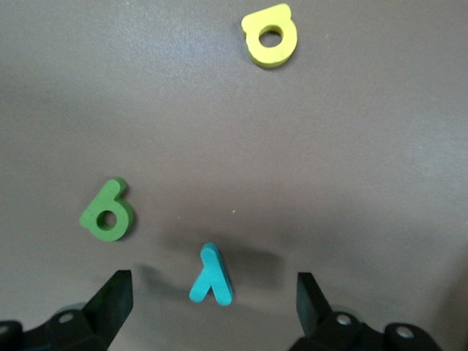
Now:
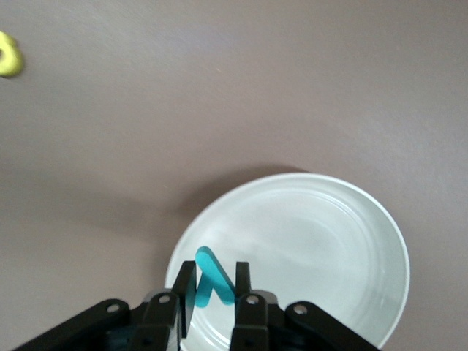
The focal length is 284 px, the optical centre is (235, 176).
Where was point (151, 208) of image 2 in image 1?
[440, 255]
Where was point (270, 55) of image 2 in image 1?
out of view
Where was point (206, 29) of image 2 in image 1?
out of view
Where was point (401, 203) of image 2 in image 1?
out of view
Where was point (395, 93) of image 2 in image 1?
out of view
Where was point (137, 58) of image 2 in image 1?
[455, 38]
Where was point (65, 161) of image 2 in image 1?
[331, 186]
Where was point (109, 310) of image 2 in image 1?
on the gripper
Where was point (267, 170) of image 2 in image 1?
out of view
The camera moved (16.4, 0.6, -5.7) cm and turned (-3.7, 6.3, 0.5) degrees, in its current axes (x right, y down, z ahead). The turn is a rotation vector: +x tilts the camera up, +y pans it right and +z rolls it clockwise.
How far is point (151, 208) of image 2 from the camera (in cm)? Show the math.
Same point in image 1: (440, 255)
Lens distortion: small
Without the rotation = (440, 255) rotated by (3.7, -6.3, -0.5) degrees = (394, 229)
Parallax in x = 394 - 151 = 243 px
Pixels from centre = 394 - 235 = 159 px
Depth = (focal length * move right - pixels from centre * move ahead) / parallax = (284 * 16.4 - 159 * (-5.7)) / 243 = (4657.6 - (-906.3)) / 243 = 5563.9 / 243 = 22.9 cm
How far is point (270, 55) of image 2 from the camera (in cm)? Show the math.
Same point in image 1: out of view, so can't triangulate
Depth by eye ≈ 21.1 cm
